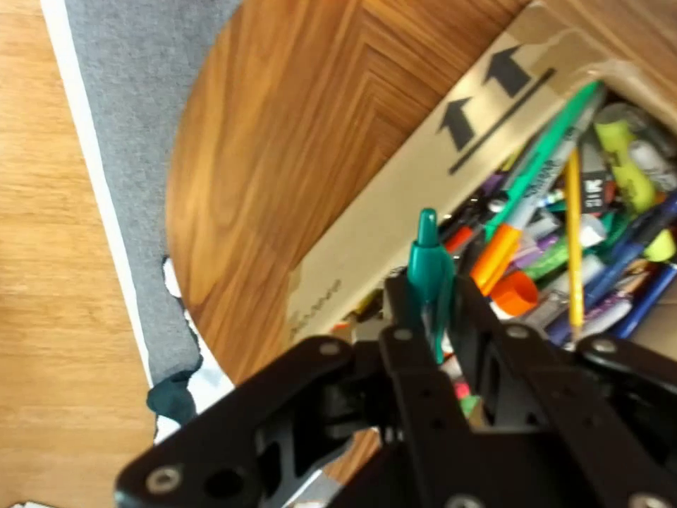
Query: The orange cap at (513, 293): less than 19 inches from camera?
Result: yes
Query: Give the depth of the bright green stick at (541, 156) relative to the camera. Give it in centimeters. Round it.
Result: approximately 28 centimeters
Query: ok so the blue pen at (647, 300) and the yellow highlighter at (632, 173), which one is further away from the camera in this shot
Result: the blue pen
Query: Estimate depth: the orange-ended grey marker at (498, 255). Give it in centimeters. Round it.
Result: approximately 32 centimeters
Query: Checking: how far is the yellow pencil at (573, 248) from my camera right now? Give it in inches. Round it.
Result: approximately 12 inches
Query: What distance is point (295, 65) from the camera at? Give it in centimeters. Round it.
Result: approximately 30 centimeters
